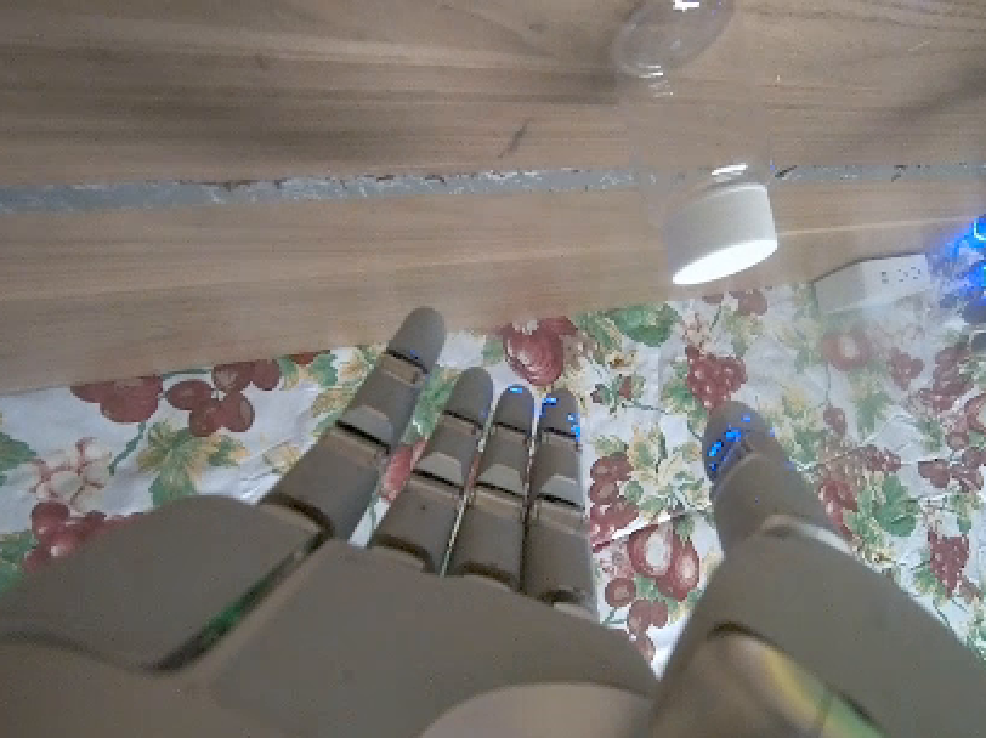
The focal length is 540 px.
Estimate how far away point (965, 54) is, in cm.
25.4
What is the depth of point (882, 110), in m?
0.29
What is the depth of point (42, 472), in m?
0.38
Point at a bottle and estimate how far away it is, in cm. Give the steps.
Position in the image: (712, 229)
Edges: (633, 147), (764, 120)
Size in the image = sqrt((764 - 633)^2 + (147 - 120)^2) = 134 px
Real size ≈ 4.4 cm
Distance from the camera = focal length * real size / size in the image = 540 * 4.4 / 134 = 17.7 cm
